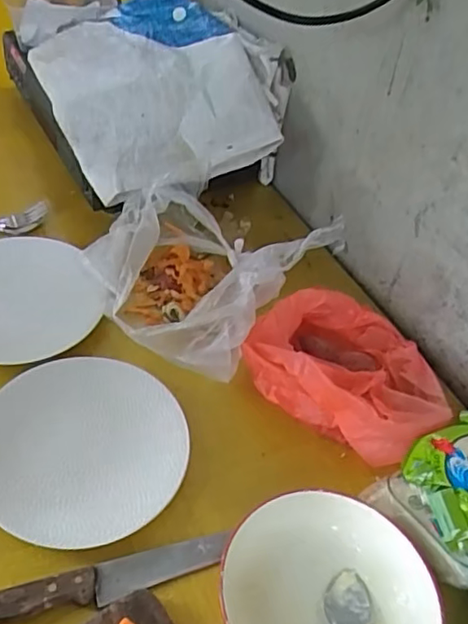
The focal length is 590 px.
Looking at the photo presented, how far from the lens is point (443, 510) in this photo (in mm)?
519

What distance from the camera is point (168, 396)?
0.589 meters

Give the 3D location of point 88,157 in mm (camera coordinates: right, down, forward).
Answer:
(-187, -197, 753)

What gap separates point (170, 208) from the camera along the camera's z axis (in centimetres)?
74.6

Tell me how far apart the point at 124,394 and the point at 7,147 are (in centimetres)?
50.0

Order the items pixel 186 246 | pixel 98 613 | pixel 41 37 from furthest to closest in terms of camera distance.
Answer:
pixel 41 37 → pixel 186 246 → pixel 98 613

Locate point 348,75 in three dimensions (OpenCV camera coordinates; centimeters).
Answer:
(13.5, -28.1, 72.8)

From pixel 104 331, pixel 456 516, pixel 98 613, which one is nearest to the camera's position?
pixel 98 613

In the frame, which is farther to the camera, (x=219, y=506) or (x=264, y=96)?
(x=264, y=96)

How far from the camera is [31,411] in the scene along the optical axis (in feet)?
1.880

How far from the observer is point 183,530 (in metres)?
0.532

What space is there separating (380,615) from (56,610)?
0.270 m

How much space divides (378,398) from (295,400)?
8.3 centimetres

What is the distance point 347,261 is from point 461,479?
36.3cm

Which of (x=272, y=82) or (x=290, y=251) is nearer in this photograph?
(x=290, y=251)

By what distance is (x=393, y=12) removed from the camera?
2.074 feet

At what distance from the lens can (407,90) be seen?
2.165 ft

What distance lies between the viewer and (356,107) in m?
0.736

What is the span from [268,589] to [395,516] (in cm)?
13.1

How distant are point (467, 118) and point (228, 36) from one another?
38.9 centimetres

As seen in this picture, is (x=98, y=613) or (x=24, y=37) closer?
(x=98, y=613)

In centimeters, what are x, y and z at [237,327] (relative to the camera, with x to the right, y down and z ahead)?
(0.3, 1.6, 59.5)

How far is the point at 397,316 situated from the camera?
30.06 inches
